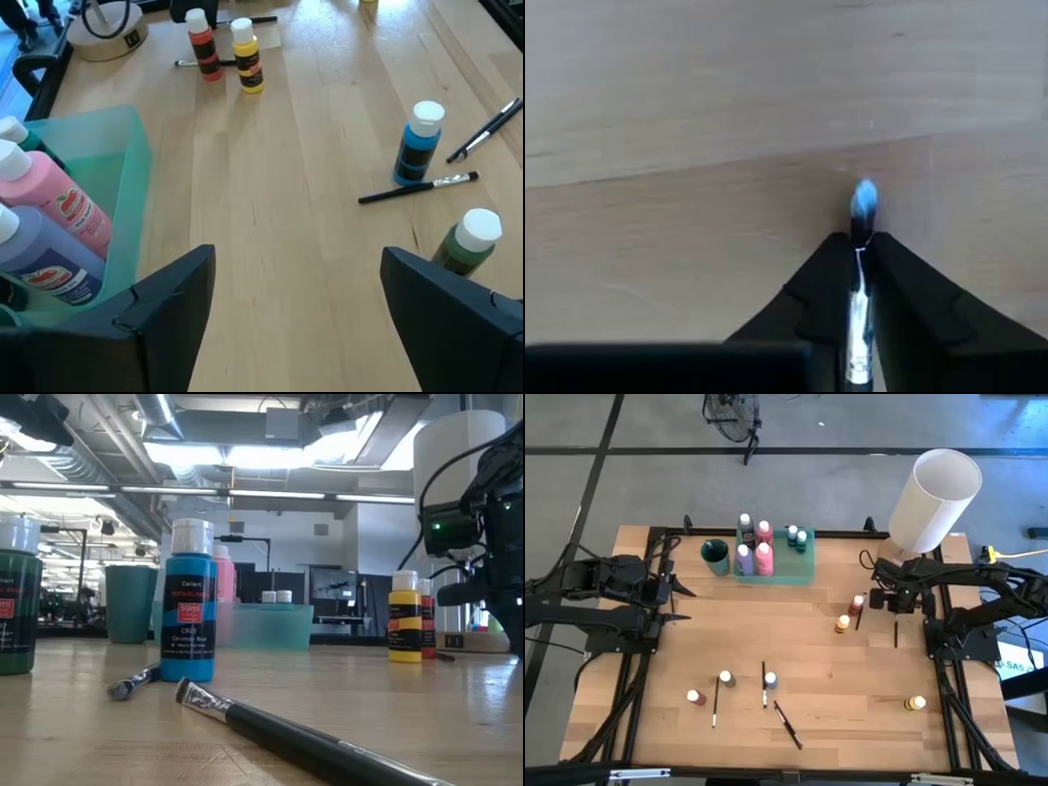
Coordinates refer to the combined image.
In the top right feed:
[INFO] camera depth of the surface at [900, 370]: 0.08 metres
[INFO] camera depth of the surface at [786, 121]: 0.09 metres
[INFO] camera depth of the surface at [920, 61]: 0.08 metres
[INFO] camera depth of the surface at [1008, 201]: 0.10 metres
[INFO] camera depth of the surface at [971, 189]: 0.09 metres
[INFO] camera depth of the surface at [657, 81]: 0.09 metres
